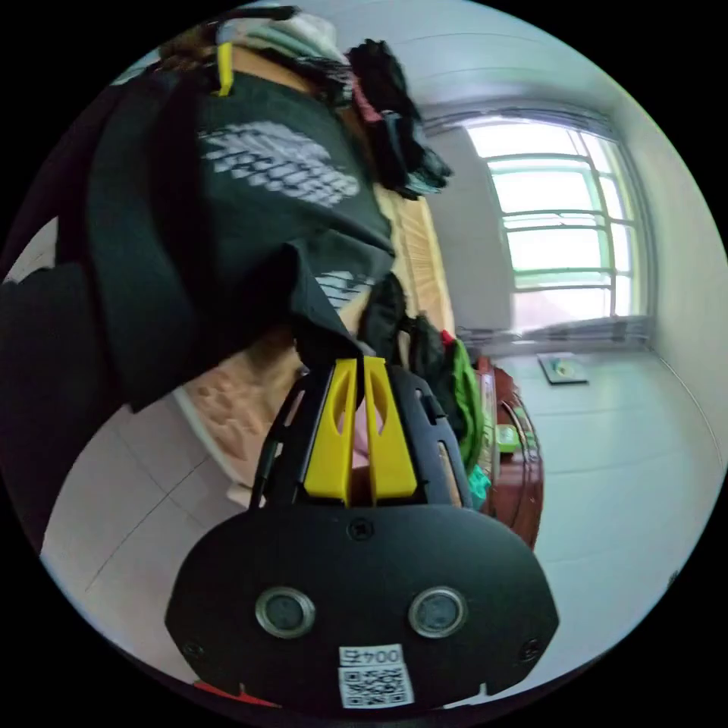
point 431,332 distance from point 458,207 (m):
2.1
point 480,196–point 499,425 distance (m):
2.3
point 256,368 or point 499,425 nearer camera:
point 256,368
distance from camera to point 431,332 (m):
0.7
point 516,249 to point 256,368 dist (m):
2.9
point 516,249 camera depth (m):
1.9
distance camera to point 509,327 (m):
2.3
